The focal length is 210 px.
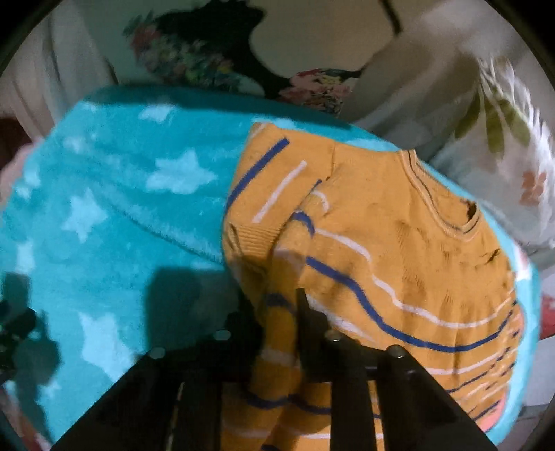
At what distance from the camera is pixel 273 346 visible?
0.274ft

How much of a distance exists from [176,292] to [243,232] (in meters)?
0.060

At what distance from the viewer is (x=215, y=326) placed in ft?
0.403

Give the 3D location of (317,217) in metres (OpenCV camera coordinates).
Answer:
(0.027, -0.013, 0.130)

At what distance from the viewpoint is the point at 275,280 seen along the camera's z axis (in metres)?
0.102

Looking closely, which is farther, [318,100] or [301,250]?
[318,100]

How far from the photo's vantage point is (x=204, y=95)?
7.52 inches

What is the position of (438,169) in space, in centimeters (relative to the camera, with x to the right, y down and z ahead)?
(24.2, -10.2, 23.4)

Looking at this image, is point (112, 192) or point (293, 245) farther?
point (112, 192)

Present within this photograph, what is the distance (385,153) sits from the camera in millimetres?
185

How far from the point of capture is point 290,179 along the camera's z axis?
0.144 metres

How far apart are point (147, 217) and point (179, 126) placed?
0.103 metres

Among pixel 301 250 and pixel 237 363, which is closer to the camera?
pixel 237 363

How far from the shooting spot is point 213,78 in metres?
0.167

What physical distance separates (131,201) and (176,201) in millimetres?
40

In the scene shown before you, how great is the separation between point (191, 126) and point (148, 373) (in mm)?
204

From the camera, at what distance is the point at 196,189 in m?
0.152

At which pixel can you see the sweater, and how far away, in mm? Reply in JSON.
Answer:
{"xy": [399, 250], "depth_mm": 134}
